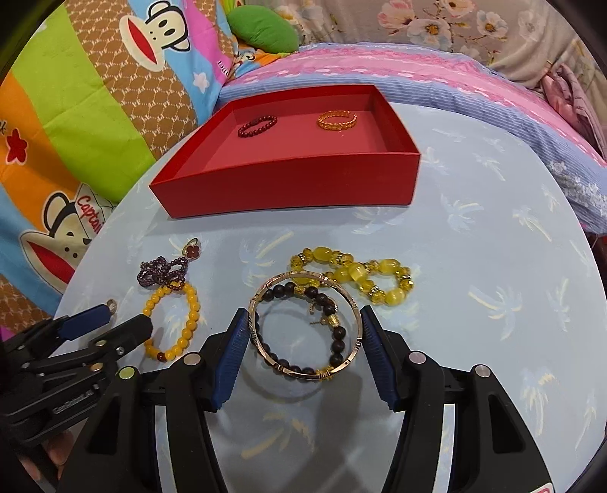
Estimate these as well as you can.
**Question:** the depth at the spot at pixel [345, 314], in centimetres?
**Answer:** 14.1

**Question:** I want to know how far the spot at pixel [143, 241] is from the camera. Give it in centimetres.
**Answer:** 21.6

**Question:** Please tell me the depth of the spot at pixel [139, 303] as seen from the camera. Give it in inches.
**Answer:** 6.7

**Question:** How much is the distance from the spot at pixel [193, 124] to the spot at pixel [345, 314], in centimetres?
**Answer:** 48.5

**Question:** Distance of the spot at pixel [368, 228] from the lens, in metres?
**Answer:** 0.177

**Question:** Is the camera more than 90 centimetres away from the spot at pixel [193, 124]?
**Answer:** No.

